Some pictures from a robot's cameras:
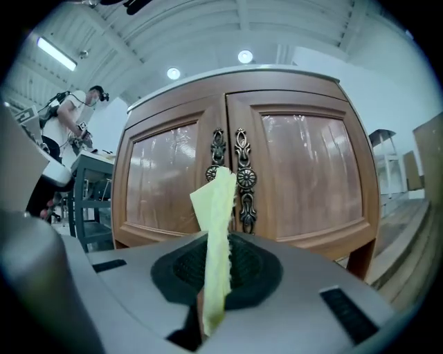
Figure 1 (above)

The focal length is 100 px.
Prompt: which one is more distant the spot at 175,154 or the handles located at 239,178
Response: spot at 175,154

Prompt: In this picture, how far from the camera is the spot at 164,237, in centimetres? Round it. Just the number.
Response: 14

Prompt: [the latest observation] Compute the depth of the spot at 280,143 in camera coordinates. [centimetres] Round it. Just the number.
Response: 12

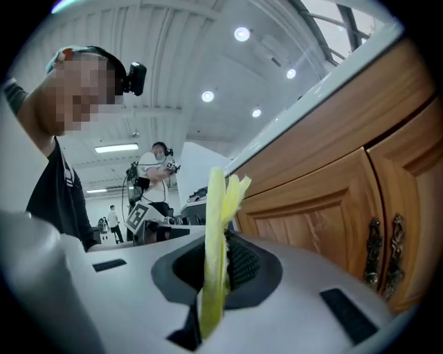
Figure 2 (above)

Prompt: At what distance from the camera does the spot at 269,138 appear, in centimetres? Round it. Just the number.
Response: 16

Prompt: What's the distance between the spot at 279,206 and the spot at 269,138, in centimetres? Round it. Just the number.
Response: 12

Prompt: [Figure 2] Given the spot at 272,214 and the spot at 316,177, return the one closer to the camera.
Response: spot at 316,177

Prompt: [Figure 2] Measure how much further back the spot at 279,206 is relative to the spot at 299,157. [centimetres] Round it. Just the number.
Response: 4

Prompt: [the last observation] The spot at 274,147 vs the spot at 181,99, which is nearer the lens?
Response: spot at 274,147

